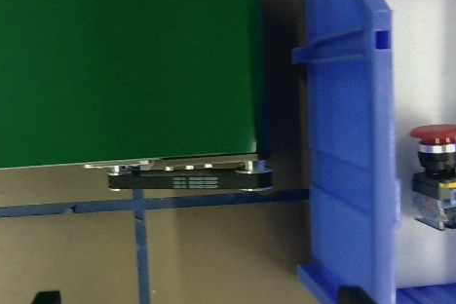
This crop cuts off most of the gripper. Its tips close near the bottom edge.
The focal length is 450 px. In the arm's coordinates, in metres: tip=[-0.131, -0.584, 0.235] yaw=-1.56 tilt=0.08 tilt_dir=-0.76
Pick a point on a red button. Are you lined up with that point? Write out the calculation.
Red button: at (438, 173)
Spot straight below the gripper: (164, 192)
Error right in the image ≈ 0.214 m
Error up in the image ≈ 0.017 m
Image right, in the arm's axes = (cos(yaw), sin(yaw)) = (cos(-1.56), sin(-1.56)) = (0.011, -1.000)
Image up, in the arm's axes = (-sin(yaw), cos(yaw)) = (1.000, 0.011)
Move = error right × image right + error up × image up = 0.214 × (0.011, -1.000) + 0.017 × (1.000, 0.011) = (0.019, -0.214) m
New position = tip + move = (-0.131, -0.584) + (0.019, -0.214) = (-0.112, -0.798) m
Distance to move = √(0.019² + (-0.214)²) = 0.215 m
Lined up (within 0.02 m)? 0.215 ≥ 0.02, so no
